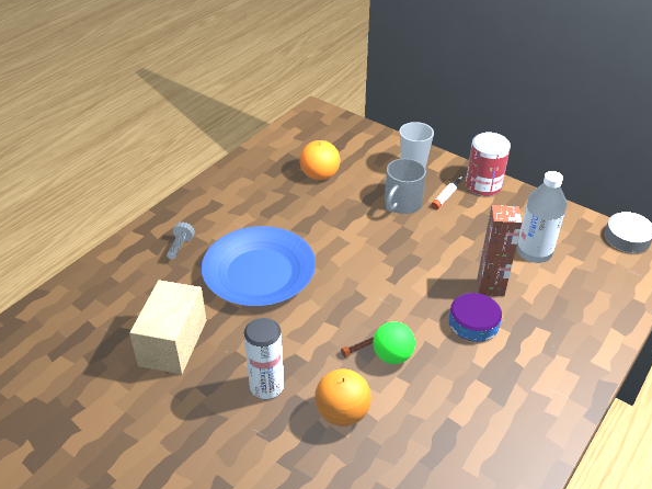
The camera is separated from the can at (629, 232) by 1.39 m.
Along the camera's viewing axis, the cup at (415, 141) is 1.48 m out.
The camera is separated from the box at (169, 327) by 1.15 m.
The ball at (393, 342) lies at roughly 1.16 m from the camera.
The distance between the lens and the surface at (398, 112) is 2.00 m.
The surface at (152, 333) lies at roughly 1.14 m from the camera.
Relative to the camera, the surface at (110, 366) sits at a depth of 1.20 m.
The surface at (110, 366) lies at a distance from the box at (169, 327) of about 0.13 m.
